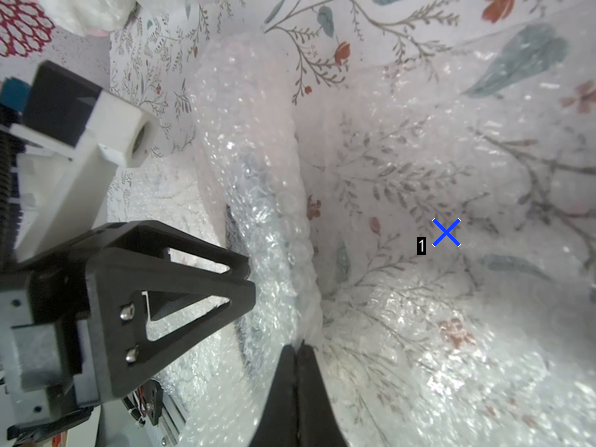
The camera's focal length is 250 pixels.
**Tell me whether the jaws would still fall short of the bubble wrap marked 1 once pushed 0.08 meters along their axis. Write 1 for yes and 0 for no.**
0

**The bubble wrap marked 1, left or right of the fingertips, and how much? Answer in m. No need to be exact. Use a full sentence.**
Laterally, the bubble wrap marked 1 lies away from the gripper tips by 0.07 meters right.

